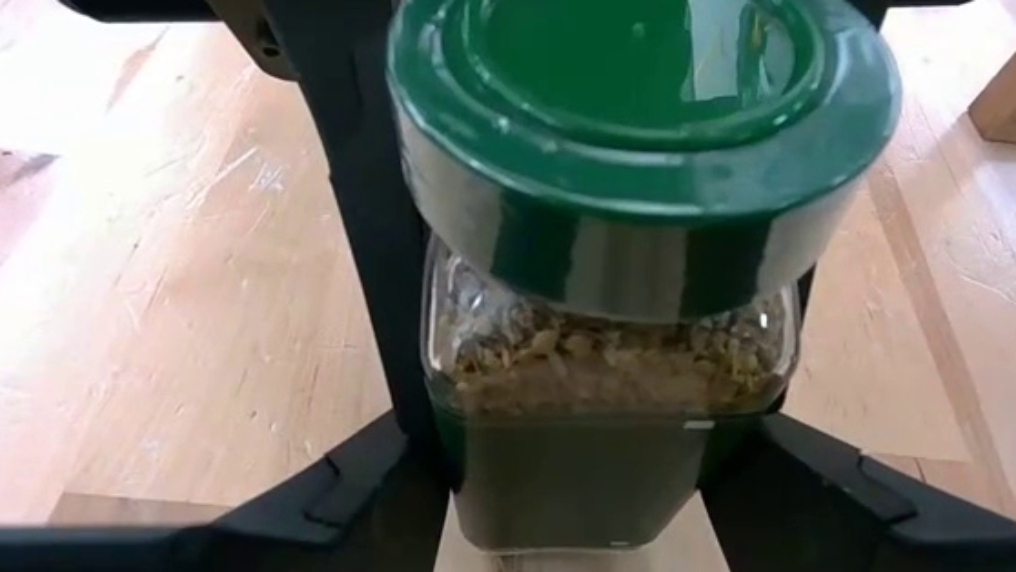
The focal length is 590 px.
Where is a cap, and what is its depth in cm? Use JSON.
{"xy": [647, 117], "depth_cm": 5.0}
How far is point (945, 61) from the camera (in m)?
0.260
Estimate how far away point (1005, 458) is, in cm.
14.9
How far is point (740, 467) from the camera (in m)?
0.086
